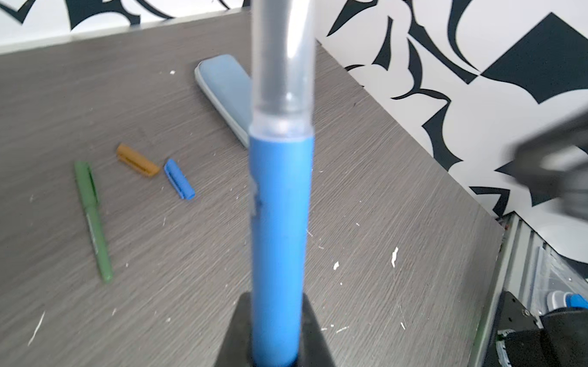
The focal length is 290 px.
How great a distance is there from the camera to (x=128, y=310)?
11.69 inches

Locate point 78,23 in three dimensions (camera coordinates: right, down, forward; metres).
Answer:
(-0.356, -0.247, 0.420)

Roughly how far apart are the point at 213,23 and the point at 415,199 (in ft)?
1.71

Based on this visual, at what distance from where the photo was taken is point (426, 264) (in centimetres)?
50.6

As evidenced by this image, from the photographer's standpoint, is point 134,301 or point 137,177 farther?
point 137,177

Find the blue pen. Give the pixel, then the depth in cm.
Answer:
(278,235), 5.3 cm

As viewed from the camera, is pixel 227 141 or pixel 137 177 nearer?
pixel 137 177

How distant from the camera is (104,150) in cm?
35.2

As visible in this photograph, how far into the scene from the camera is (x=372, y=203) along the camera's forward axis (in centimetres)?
51.8

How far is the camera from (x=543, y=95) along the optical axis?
0.56 metres

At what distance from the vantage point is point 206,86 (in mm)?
442

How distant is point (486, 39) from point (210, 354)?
671 mm

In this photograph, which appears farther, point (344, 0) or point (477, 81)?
point (344, 0)

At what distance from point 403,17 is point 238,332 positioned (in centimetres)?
71.8

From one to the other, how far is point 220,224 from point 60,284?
0.570 ft

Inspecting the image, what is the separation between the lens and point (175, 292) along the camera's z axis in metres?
0.32

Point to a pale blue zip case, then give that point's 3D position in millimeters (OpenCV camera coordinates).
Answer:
(226, 96), at (-107, -131, 438)

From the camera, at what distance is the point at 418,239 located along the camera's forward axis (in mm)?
524

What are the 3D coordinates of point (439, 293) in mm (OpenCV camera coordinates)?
(221, 154, 489)
